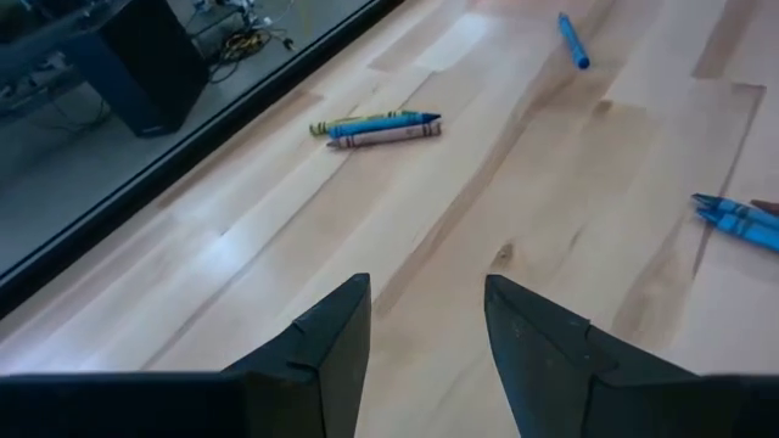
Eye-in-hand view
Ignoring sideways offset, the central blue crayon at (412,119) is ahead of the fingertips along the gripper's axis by 22.0 cm.
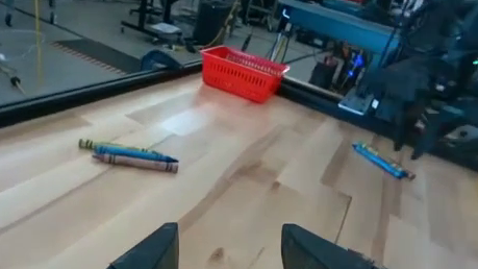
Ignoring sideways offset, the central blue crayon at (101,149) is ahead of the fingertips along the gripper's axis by 25.8 cm.
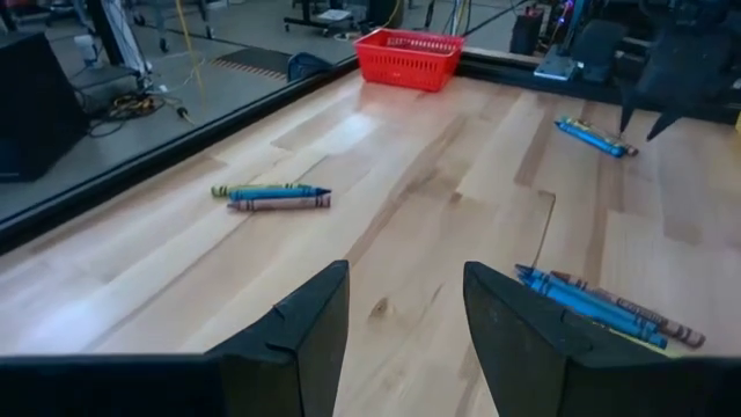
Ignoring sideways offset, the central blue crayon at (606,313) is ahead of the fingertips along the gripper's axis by 10.9 cm.
